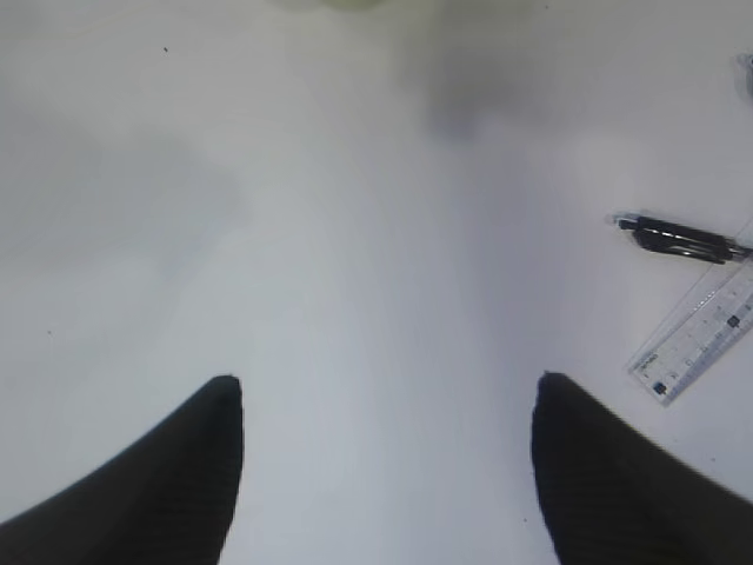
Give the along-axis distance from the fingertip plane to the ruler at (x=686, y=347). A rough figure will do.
It's 7 in.
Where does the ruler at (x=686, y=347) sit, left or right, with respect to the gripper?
Right, as far as I can tell.
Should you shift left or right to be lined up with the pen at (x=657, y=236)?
right
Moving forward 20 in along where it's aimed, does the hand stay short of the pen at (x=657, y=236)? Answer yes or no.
No
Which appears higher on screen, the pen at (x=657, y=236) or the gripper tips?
In the 2D image, the pen at (x=657, y=236) appears higher than the gripper tips.
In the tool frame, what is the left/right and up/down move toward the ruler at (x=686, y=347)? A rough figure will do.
Move the gripper 6 in right and 3 in down.
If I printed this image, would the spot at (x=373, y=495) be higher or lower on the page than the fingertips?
The spot at (x=373, y=495) is lower in the image.
